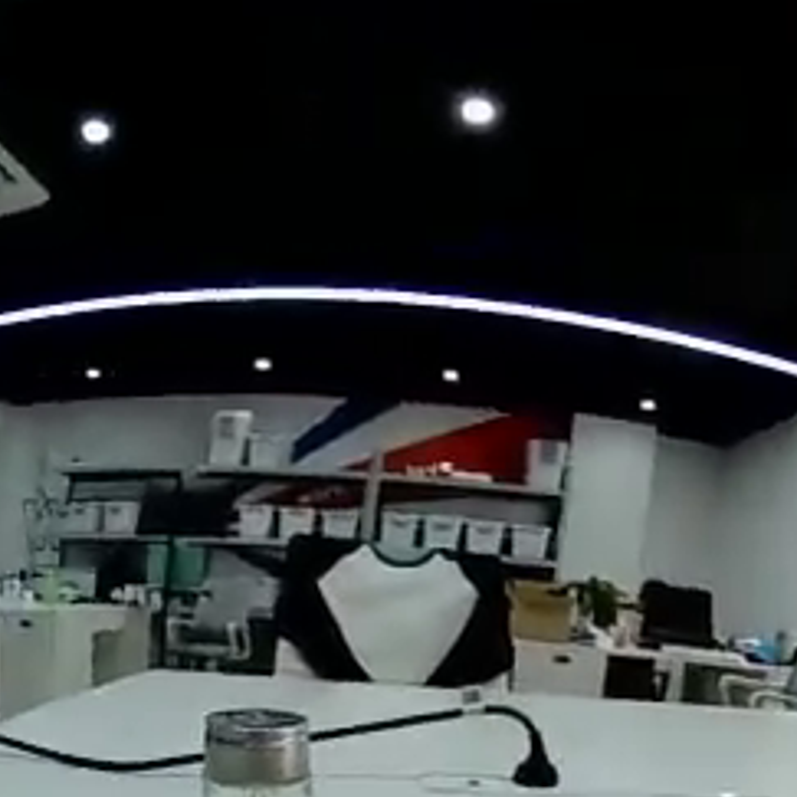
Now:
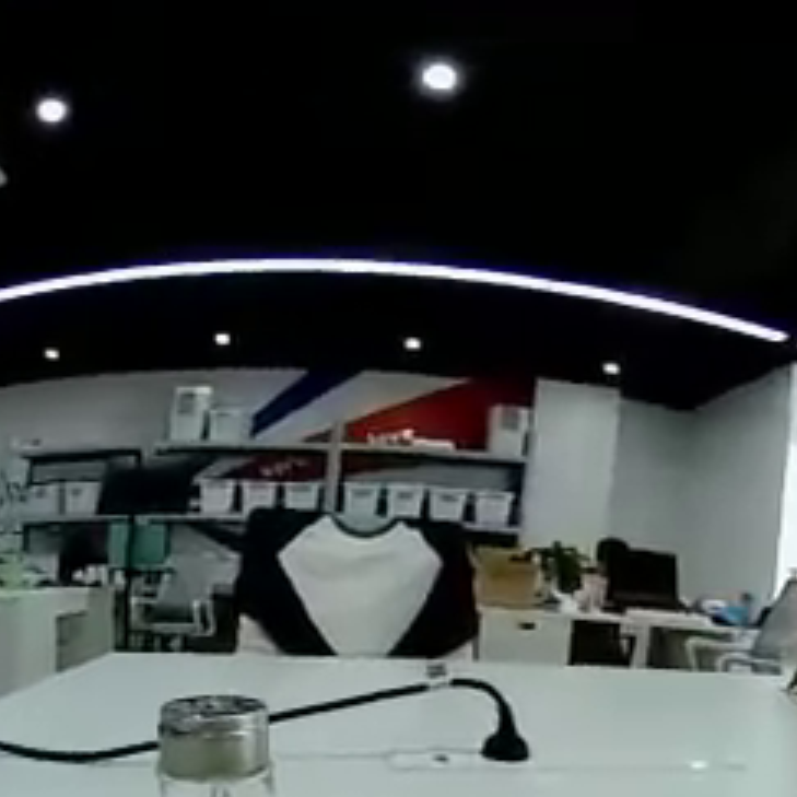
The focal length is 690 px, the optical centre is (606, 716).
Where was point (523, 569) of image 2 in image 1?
[558, 602]
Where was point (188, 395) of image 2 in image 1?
[228, 419]
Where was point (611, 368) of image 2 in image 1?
[648, 405]
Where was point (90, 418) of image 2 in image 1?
[130, 438]
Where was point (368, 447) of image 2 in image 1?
[407, 478]
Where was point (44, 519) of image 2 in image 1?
[82, 536]
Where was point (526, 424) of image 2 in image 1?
[563, 459]
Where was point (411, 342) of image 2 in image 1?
[449, 374]
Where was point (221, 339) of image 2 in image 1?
[261, 365]
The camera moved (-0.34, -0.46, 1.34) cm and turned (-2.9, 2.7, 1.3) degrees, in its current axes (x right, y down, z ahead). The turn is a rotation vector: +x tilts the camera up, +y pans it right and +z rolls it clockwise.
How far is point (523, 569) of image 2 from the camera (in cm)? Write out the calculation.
Match in image 1: (558, 602)
Lens distortion: small
With the camera's turn undone = (558, 602) rotated by (2.9, -2.7, -1.3) degrees = (522, 567)
Shift in y = 567 - 569 = -2 px, too small to triangulate
Estimated depth: about 301.8 cm
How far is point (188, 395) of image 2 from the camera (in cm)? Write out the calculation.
Match in image 1: (228, 419)
Lens distortion: too large to triangulate
Estimated depth: about 397.4 cm
